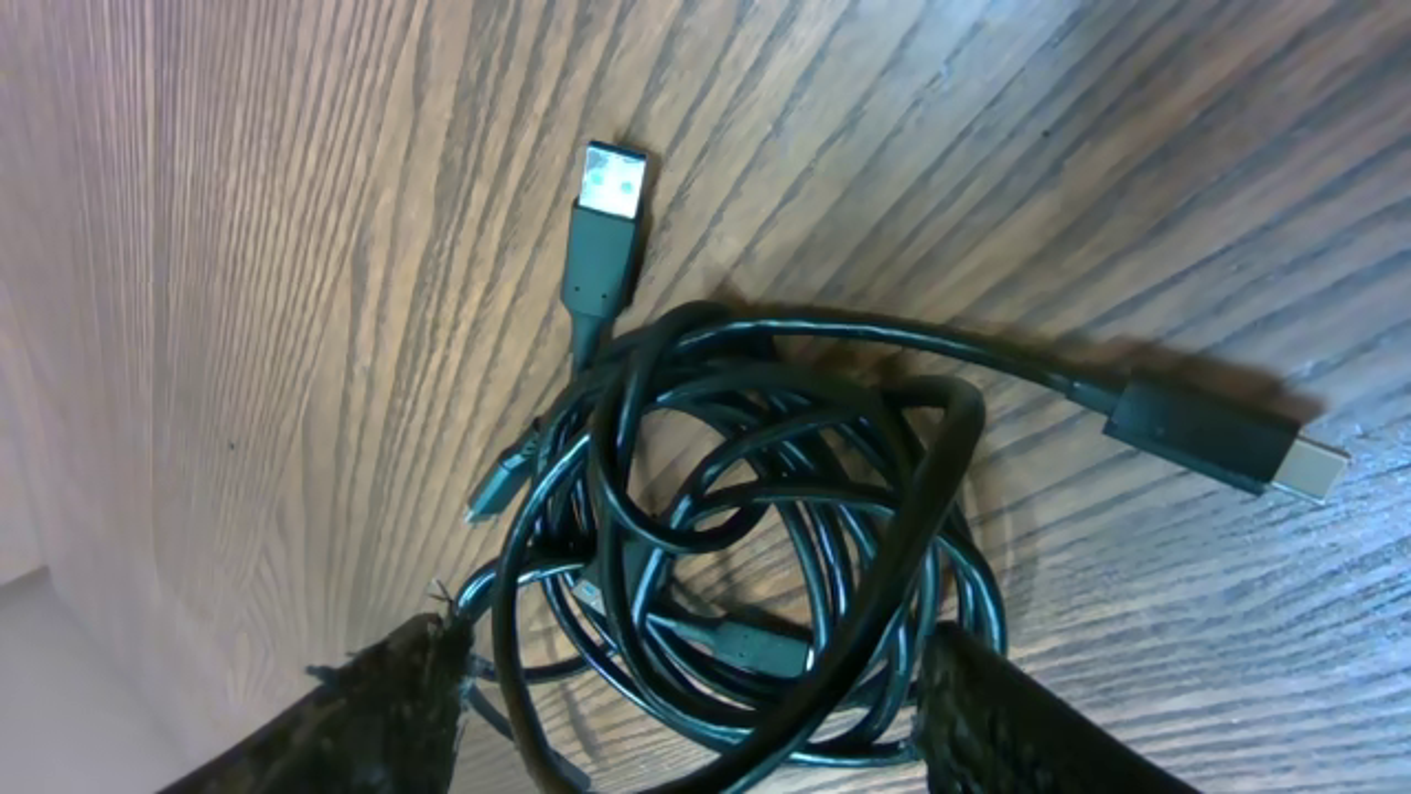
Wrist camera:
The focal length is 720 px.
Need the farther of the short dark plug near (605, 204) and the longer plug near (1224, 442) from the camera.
the short dark plug
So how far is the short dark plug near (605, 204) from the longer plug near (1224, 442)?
roughly 11 cm
